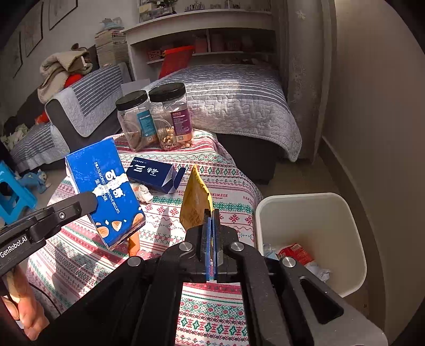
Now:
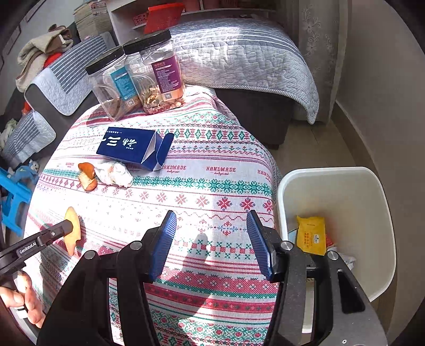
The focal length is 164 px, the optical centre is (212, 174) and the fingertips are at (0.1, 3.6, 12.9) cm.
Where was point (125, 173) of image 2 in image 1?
[147, 193]
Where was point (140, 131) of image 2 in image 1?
[161, 164]
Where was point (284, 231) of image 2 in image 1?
[260, 241]
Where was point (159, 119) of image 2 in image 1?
[173, 155]
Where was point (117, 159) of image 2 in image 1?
[141, 182]
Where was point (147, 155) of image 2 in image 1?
[165, 182]
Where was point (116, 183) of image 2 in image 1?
[140, 199]
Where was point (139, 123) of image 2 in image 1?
[157, 157]
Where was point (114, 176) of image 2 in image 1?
[138, 194]
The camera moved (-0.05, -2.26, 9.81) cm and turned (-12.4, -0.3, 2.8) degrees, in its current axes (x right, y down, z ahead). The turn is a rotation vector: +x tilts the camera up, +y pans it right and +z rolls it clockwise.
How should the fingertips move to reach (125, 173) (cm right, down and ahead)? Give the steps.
In image 1: (147, 193)
Lens distortion: too large to triangulate
Depth by eye ≈ 21.6 cm
Right of the camera ≈ -12.8 cm
Down from the camera ≈ -0.1 cm
From the fingertips = (right, down, depth) − fingertips = (-12.8, -0.1, 21.6) − (0.1, 3.6, 12.9) = (-12.9, -3.7, 8.7) cm
Between the fingers? no
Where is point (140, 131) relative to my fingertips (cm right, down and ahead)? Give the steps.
In image 1: (161, 164)
Lens distortion: too large to triangulate
Depth by eye ≈ 22.5 cm
Right of the camera ≈ -10.8 cm
Down from the camera ≈ -6.4 cm
From the fingertips = (right, down, depth) − fingertips = (-10.8, -6.4, 22.5) − (0.1, 3.6, 12.9) = (-10.9, -10.0, 9.6) cm
Between the fingers? no
